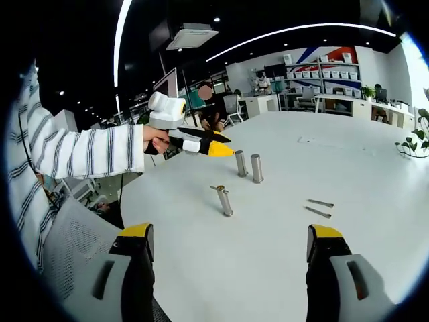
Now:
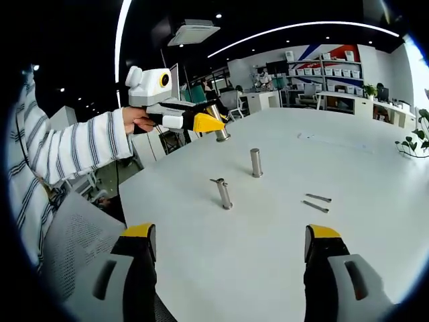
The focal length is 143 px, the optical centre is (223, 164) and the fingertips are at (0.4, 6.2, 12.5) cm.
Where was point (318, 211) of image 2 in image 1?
[320, 217]
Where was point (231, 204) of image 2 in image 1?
[232, 212]
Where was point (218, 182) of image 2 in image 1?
[218, 190]
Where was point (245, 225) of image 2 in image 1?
[247, 232]
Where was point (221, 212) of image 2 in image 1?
[222, 219]
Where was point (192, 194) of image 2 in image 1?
[192, 200]
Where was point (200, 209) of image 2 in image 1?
[201, 215]
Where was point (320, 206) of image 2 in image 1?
[323, 211]
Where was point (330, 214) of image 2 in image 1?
[332, 219]
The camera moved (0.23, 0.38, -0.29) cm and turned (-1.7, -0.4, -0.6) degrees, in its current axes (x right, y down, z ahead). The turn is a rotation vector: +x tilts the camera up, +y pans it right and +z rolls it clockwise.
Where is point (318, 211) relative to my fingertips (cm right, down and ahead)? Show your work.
In image 1: (320, 217)
Lens distortion: too large to triangulate
Depth ≈ 19.2 cm
Right of the camera ≈ 16.0 cm
Down from the camera ≈ 8.1 cm
From the fingertips = (right, down, depth) − fingertips = (16.0, 8.1, 19.2) − (0.4, 6.2, 12.5) = (15.6, 1.9, 6.7) cm
If I closed now, would that point be between the fingertips? no
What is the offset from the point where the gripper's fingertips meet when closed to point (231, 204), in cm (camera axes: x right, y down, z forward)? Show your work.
In image 1: (232, 212)
Lens distortion: small
Without the rotation = (232, 212) rotated by (1.7, 0.4, 0.6) degrees = (232, 207)
Parallax in y = 207 − 204 = 3 px, too small to triangulate
Depth ≈ 25.8 cm
Right of the camera ≈ 1.5 cm
Down from the camera ≈ 7.6 cm
From the fingertips = (right, down, depth) − fingertips = (1.5, 7.6, 25.8) − (0.4, 6.2, 12.5) = (1.1, 1.4, 13.3) cm
If I closed now, would that point be between the fingertips? no
